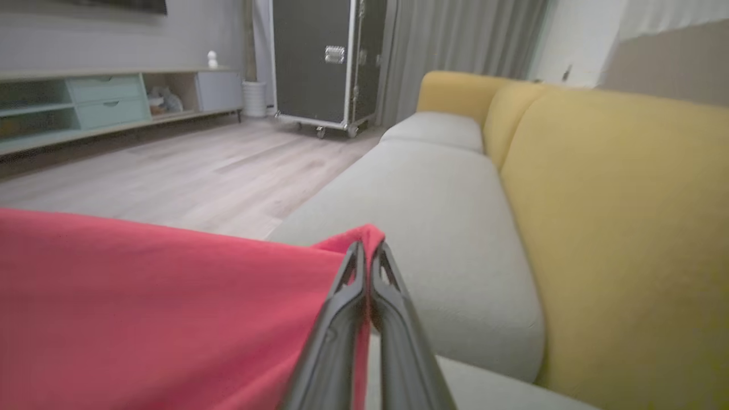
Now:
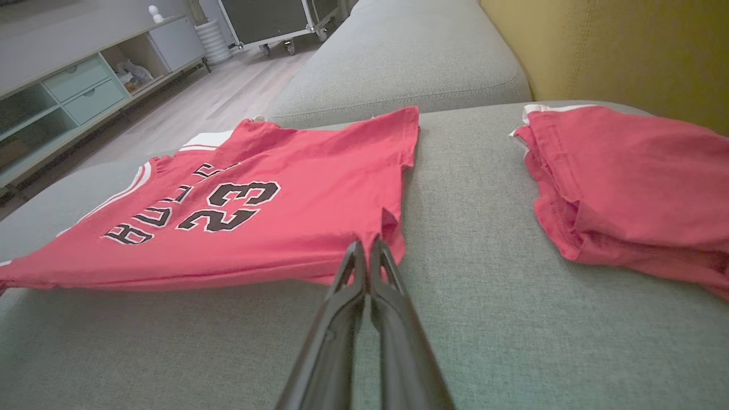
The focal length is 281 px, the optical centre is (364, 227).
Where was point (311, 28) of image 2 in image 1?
[344, 125]
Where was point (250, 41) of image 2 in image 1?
[287, 113]
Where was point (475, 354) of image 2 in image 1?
out of view
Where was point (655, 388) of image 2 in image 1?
out of view
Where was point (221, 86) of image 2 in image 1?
[243, 142]
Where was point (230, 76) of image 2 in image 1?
[256, 135]
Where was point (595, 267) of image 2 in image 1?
out of view
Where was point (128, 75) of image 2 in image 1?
[160, 99]
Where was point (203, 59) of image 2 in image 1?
[238, 110]
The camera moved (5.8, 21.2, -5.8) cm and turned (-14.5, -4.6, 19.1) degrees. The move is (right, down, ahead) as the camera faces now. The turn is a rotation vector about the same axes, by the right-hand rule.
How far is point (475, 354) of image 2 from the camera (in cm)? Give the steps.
In image 1: out of view, so can't triangulate
Depth by eye ≈ 15.9 cm
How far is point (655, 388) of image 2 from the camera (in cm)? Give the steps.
In image 1: out of view, so can't triangulate
Depth by eye ≈ 13.3 cm
